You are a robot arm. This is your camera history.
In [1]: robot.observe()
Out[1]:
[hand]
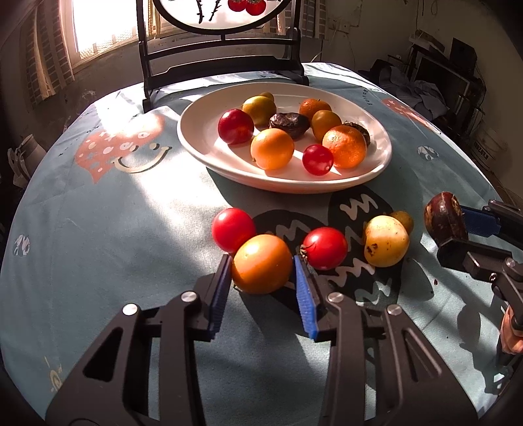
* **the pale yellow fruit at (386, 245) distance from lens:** 11.8 centimetres
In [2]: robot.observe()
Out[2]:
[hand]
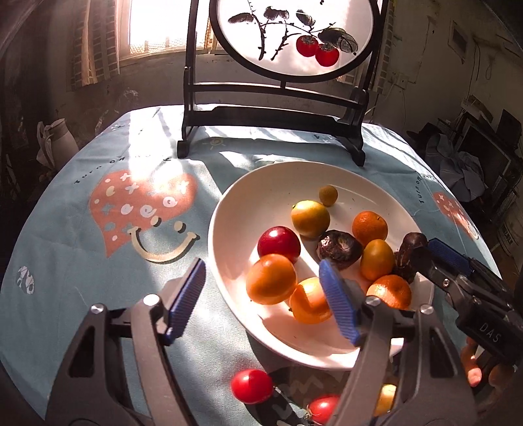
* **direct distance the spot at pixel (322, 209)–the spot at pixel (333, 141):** 30.2 centimetres
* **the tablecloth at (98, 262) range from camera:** 15.2 centimetres
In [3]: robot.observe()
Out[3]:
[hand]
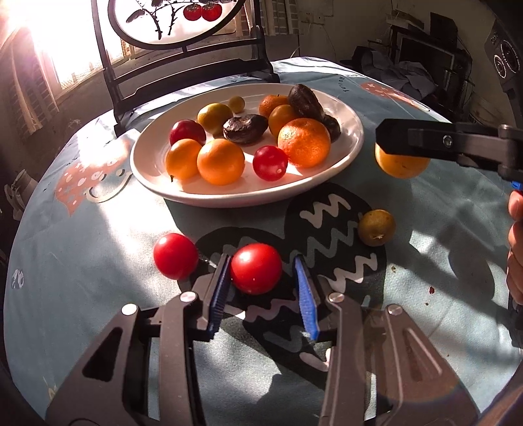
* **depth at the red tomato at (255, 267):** 10.1 centimetres
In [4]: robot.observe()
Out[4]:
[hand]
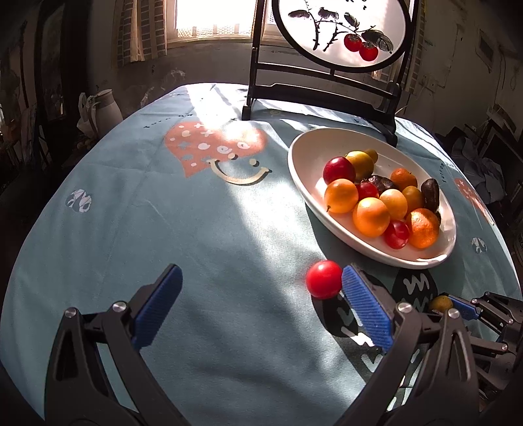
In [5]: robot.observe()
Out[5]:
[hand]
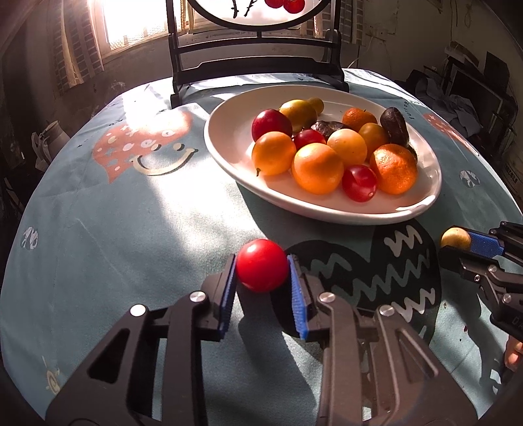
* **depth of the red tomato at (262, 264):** 10.3 centimetres
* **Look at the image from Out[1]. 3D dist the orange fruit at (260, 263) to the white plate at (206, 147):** 14.5 centimetres
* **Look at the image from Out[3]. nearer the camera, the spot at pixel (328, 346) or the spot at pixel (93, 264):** The spot at pixel (328, 346)
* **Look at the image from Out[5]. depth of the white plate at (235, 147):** 19.0 centimetres
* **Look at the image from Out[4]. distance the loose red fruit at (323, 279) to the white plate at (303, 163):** 15.0 centimetres
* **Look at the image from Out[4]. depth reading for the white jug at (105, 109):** 56.3 centimetres
